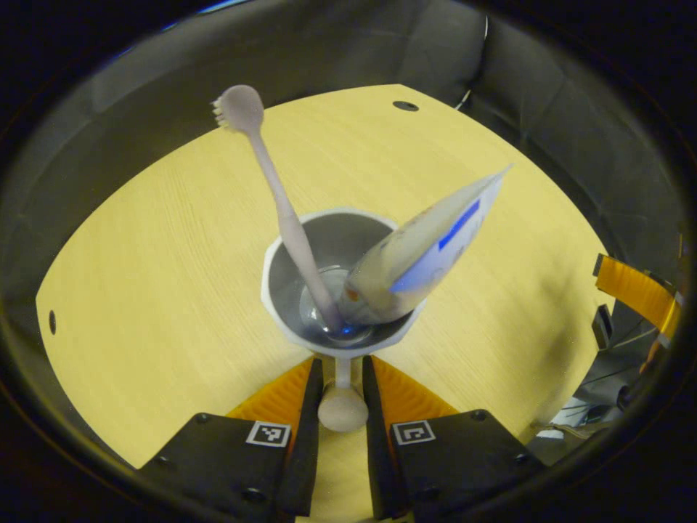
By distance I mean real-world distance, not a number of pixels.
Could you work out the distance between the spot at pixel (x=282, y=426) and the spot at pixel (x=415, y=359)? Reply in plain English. distance from the spot at pixel (x=282, y=426) to the spot at pixel (x=415, y=359) is roughly 145 mm
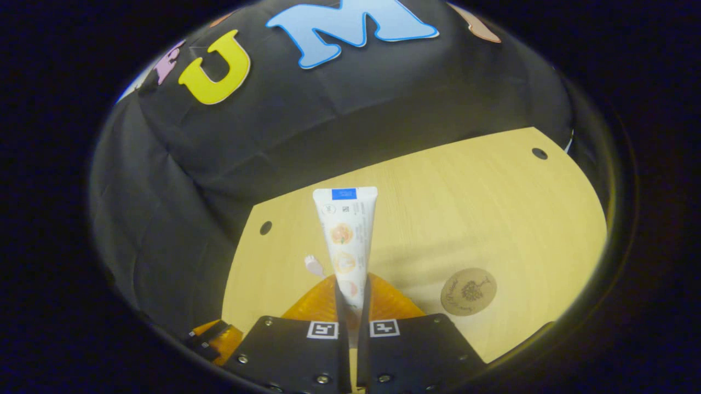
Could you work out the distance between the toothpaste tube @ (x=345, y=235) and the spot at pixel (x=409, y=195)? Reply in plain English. distance from the toothpaste tube @ (x=345, y=235) to the spot at pixel (x=409, y=195) is roughly 326 mm
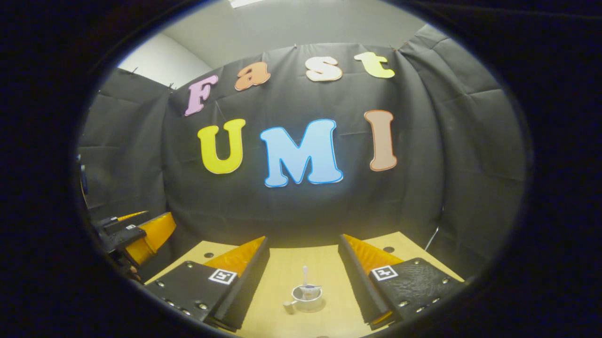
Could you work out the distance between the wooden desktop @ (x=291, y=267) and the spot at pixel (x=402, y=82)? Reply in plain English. distance from the wooden desktop @ (x=291, y=267) to the spot at pixel (x=402, y=82) is roughly 1242 mm
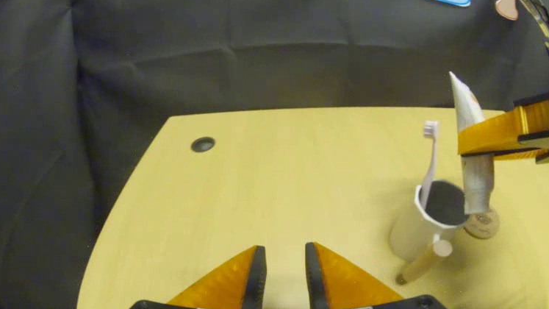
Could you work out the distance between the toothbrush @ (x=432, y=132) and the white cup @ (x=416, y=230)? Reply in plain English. distance from the toothbrush @ (x=432, y=132) to the white cup @ (x=416, y=230) is roughly 135 mm
